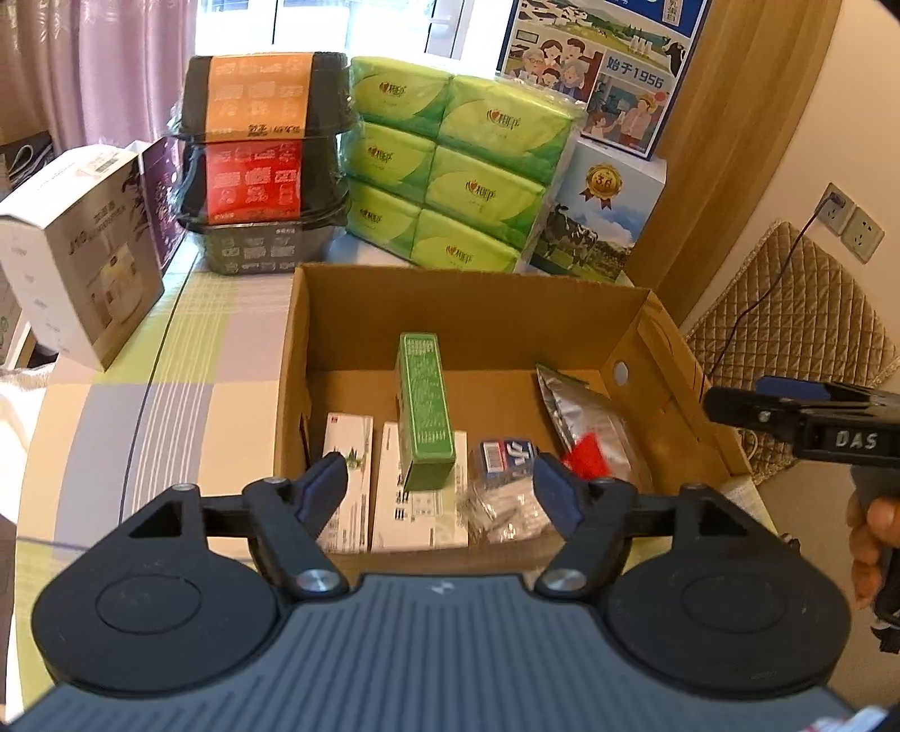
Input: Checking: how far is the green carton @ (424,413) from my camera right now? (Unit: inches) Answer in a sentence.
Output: In camera coordinates, the green carton @ (424,413) has a depth of 11.7 in.
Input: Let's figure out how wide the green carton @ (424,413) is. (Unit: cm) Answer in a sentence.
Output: The green carton @ (424,413) is roughly 3.4 cm across.
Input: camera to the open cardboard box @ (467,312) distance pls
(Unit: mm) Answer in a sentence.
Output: The open cardboard box @ (467,312) sits 368 mm from the camera.
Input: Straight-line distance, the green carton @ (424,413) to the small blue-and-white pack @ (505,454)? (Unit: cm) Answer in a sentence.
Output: Going straight from the green carton @ (424,413) to the small blue-and-white pack @ (505,454) covers 9.2 cm.
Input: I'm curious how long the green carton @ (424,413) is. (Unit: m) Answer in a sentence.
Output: The overall length of the green carton @ (424,413) works out to 0.127 m.
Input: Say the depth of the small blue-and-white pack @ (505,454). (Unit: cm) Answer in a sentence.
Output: Measured from the camera, the small blue-and-white pack @ (505,454) is 34.6 cm away.
